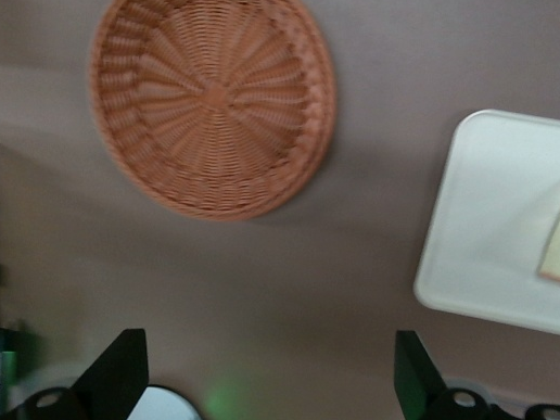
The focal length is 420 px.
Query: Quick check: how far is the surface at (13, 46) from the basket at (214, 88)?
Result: Straight line: 0.28 m.
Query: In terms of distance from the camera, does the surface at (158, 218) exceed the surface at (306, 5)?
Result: yep
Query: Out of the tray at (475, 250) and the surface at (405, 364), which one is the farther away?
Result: The tray at (475, 250) is deeper.
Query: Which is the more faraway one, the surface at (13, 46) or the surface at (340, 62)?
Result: I'd go with the surface at (13, 46).
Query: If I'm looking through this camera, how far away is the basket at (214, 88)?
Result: Its depth is about 0.51 m.
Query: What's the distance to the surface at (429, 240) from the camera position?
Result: Somewhere near 0.53 m.
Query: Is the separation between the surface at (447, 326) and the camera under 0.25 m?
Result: nope
